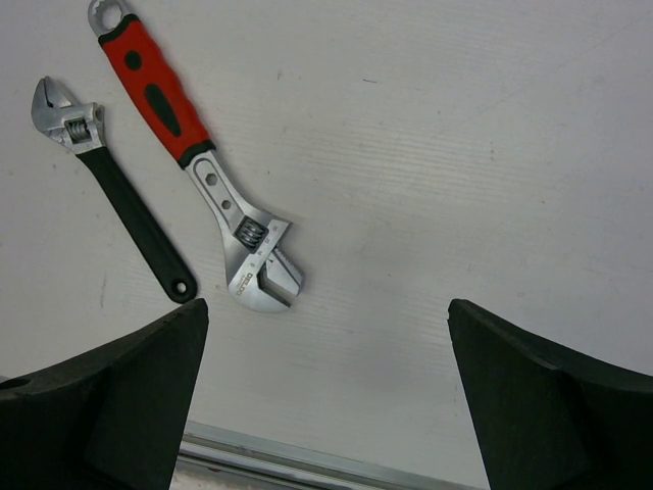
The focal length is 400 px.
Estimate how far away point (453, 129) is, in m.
0.268
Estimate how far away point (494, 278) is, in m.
0.273
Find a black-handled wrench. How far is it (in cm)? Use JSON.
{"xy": [71, 123], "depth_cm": 28.3}
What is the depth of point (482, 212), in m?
0.270
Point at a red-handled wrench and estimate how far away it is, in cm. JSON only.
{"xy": [261, 276], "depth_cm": 28.0}
